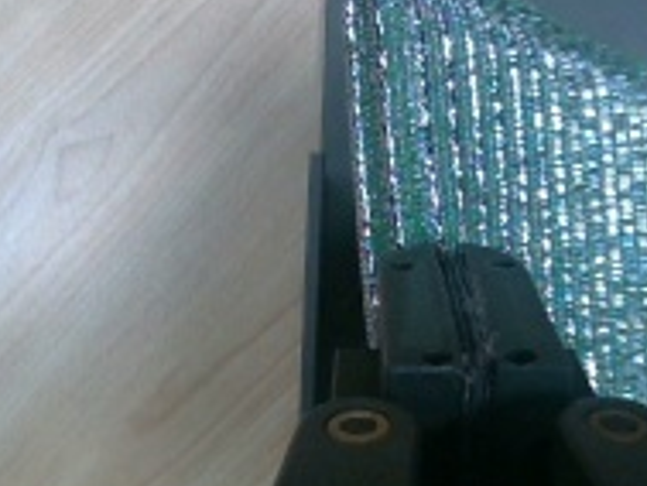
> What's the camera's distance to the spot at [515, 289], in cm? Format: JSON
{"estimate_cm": 9.7}
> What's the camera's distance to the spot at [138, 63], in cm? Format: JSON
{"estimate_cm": 19.7}
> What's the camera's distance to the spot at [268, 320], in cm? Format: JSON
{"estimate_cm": 19.5}
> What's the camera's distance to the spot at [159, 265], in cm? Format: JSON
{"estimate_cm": 19.6}
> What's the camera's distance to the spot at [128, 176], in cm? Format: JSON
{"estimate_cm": 19.6}
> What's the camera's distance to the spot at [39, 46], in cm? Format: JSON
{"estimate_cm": 19.8}
